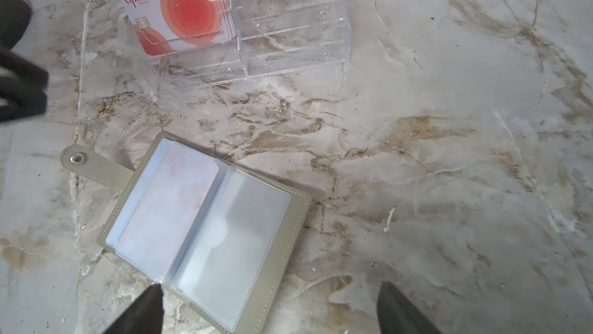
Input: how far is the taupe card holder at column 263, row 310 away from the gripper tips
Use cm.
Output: 9.9 centimetres
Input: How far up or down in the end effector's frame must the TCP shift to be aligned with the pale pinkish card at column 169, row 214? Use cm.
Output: down 5.8 centimetres
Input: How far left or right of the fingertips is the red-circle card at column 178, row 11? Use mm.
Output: left 84 millimetres
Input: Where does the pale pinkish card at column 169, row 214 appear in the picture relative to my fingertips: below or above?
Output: above
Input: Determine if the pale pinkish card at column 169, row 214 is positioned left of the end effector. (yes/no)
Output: yes
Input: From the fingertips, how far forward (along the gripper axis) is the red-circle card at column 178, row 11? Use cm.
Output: 20.1 centimetres
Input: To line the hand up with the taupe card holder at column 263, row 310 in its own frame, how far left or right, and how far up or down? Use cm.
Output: left 0.6 centimetres, then down 8.4 centimetres
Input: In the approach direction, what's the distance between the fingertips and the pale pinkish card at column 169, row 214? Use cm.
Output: 11.1 centimetres
